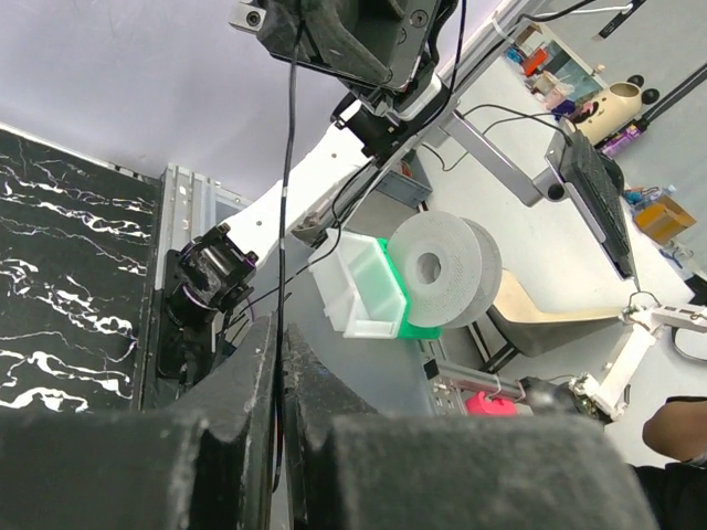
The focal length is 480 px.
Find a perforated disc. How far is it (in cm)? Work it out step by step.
Position in the image: (434, 251)
Opposite edges: (424, 213), (453, 318)
Size in the image = sqrt((453 - 424)**2 + (318 - 213)**2) = 109 px
True size ~ 18.7 cm
Depth = focal length * true size / size in the image = 480 * 18.7 / 109 = 82.3 cm
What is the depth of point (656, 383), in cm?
173.1
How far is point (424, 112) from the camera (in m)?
0.536
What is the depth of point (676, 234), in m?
2.016
